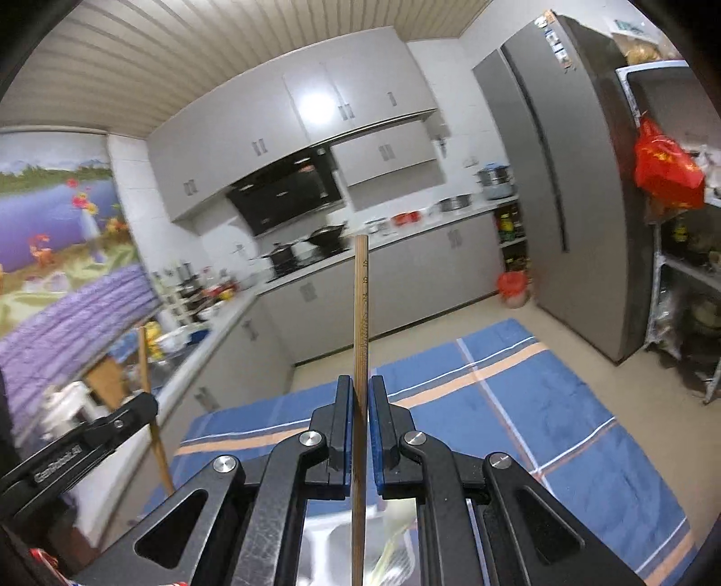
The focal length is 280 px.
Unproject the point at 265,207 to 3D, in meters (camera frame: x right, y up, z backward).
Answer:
(-0.784, 0.908, -2.201)

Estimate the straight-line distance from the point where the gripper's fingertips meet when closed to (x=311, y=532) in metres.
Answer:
0.184

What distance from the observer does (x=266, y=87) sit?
1.613 metres

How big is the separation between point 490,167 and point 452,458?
8.127 feet

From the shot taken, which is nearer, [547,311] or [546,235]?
[546,235]

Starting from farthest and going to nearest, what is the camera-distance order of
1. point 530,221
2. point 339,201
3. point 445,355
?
point 339,201, point 530,221, point 445,355

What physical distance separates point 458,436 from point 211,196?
2407 millimetres

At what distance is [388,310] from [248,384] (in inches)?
47.70

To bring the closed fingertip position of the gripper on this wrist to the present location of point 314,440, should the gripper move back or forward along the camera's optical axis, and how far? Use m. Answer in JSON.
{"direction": "back", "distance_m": 0.050}

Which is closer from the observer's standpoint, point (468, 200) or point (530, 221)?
point (530, 221)

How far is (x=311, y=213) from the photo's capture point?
2.410 metres

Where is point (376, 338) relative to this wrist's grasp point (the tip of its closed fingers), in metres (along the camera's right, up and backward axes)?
(0.170, -0.185, -2.161)

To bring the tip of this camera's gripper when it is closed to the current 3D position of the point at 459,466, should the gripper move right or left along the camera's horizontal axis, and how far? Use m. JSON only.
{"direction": "right", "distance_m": 0.029}

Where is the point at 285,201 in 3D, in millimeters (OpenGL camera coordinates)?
(-599, 949, -2191)

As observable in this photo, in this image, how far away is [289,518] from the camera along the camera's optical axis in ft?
0.168

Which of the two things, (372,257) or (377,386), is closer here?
(377,386)

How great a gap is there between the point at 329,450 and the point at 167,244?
2491mm

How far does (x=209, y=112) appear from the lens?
5.412 ft

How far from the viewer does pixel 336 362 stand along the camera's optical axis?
2202 millimetres

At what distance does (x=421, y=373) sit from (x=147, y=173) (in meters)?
2.692

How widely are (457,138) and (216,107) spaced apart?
2224 mm

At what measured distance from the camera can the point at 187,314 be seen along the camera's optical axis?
5.758 feet

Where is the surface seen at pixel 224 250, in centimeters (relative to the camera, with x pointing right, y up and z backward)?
(-130.1, 60.6, -248.6)

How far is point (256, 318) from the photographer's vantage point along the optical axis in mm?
1941

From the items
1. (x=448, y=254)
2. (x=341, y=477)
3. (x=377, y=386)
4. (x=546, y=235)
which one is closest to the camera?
(x=341, y=477)

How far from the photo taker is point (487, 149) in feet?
7.176

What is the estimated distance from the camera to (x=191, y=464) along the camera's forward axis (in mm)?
445
